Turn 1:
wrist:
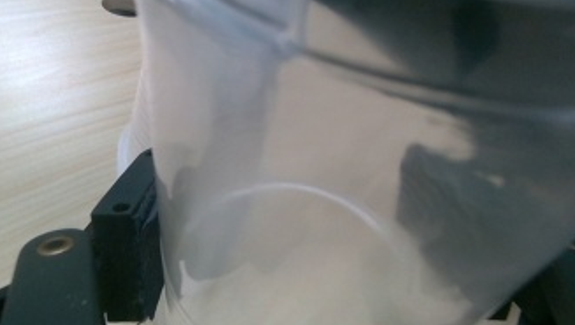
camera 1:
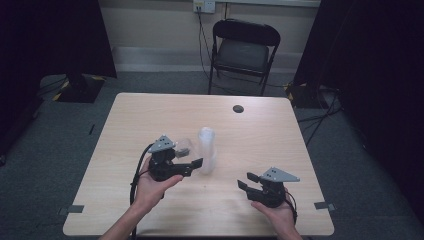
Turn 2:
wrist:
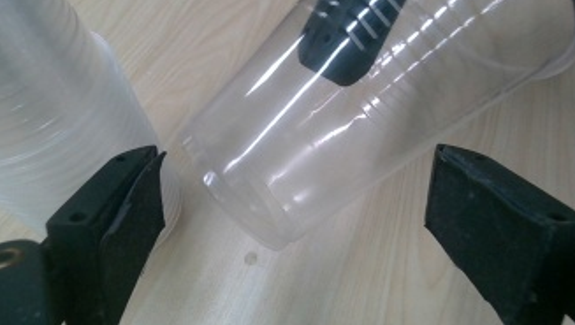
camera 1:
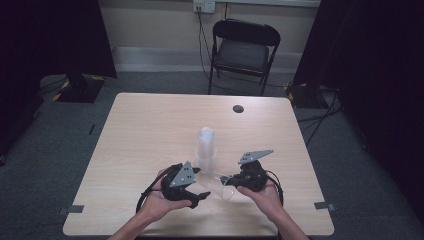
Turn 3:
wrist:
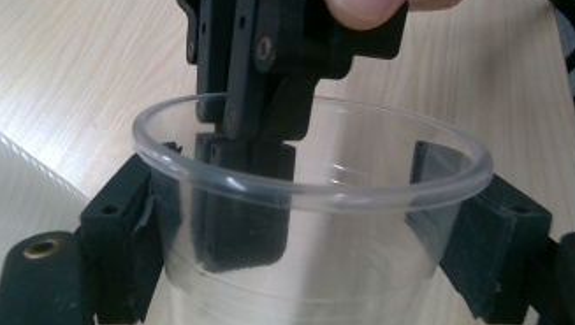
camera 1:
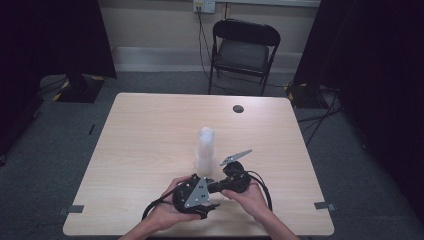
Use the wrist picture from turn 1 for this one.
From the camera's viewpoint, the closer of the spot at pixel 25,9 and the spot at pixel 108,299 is the spot at pixel 108,299.
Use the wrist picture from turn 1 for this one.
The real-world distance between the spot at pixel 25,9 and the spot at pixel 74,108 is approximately 155 millimeters.
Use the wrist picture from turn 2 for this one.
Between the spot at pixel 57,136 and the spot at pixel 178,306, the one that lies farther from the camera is the spot at pixel 178,306.
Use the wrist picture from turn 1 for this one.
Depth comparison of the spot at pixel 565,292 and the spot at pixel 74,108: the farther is the spot at pixel 74,108.
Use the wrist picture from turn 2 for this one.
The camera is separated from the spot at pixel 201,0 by 323 millimeters.
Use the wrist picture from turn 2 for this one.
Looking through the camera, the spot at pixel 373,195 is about 208 millimeters away.
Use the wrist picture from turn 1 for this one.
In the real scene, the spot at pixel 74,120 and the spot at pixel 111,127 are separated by 28 millimeters, point to point.
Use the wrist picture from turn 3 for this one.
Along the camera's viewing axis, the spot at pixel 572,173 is 175 millimeters out.
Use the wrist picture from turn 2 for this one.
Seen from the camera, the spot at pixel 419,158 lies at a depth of 220 millimeters.
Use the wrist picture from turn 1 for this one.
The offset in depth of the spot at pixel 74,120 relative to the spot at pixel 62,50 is -49 millimeters.
